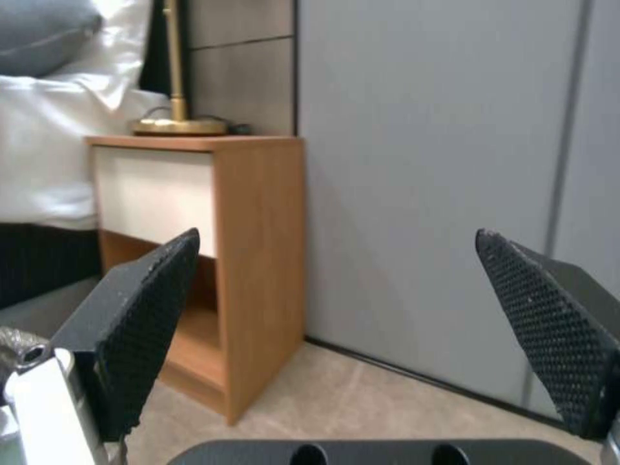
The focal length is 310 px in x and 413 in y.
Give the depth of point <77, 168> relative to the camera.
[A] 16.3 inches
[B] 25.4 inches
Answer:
B
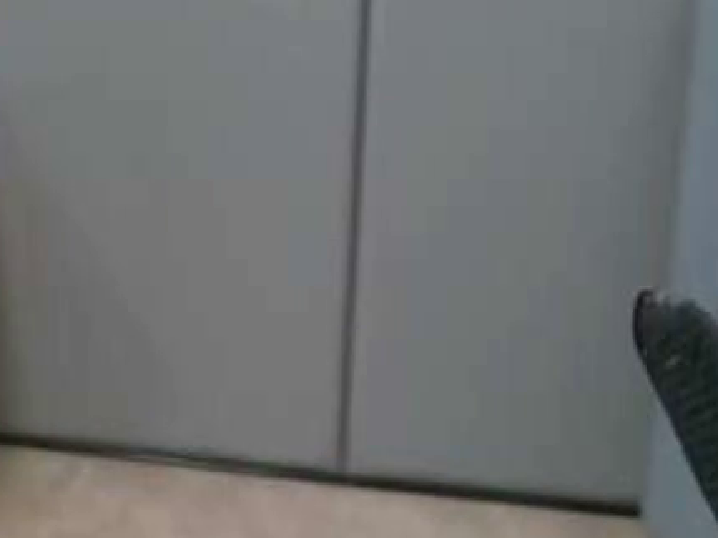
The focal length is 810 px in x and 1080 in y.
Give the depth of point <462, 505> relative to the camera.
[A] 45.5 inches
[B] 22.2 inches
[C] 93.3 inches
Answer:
A
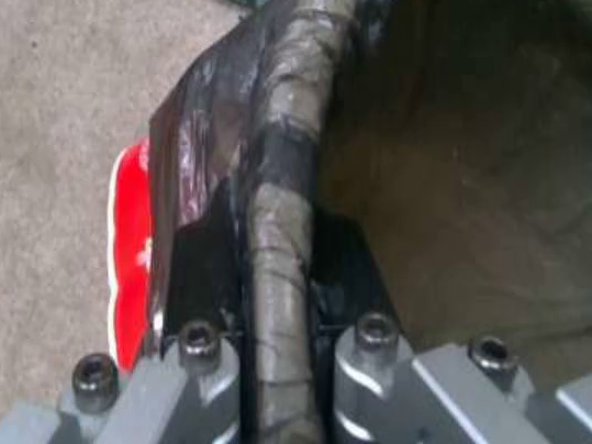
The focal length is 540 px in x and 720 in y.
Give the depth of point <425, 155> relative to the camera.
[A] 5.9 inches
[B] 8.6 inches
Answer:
B
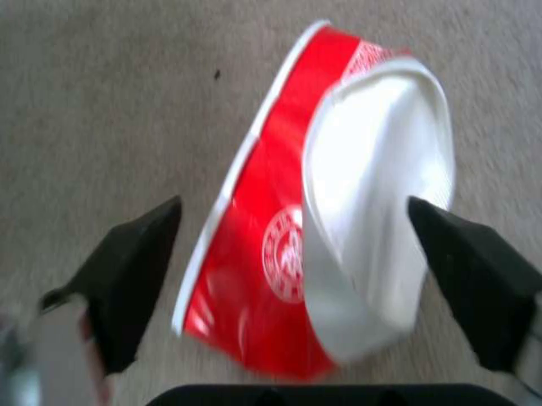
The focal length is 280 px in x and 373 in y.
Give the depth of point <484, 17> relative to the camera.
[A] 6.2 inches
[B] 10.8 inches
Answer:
A
